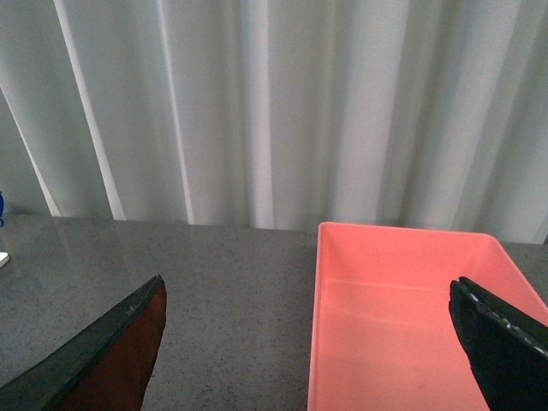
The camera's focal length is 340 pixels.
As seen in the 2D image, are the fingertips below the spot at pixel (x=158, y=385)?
No.
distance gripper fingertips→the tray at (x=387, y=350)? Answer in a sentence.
The straight-line distance between the gripper tips and the tray is 38.0 cm.
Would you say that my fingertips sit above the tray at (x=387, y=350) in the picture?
Yes.
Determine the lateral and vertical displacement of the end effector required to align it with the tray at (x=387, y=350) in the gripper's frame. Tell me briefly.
Move 13.2 cm to the right and 29.3 cm down.
